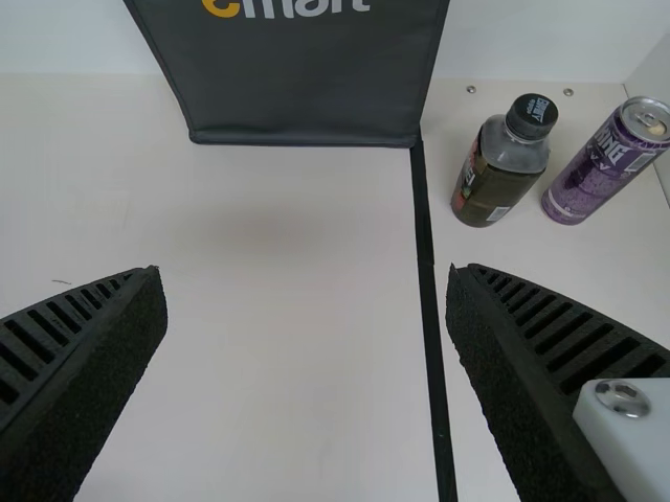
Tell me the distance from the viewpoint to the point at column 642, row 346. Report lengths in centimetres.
I'd estimate 7.4 cm.
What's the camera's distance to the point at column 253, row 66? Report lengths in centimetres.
Around 43.9 cm.
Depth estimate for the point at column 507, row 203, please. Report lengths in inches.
Somewhere near 17.1 in.
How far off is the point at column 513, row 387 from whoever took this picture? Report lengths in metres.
It's roughly 0.075 m from the lens.
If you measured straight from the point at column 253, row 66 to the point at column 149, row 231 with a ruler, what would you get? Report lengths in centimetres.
About 22.5 cm, straight-line.
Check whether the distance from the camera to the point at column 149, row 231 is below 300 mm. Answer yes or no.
No.
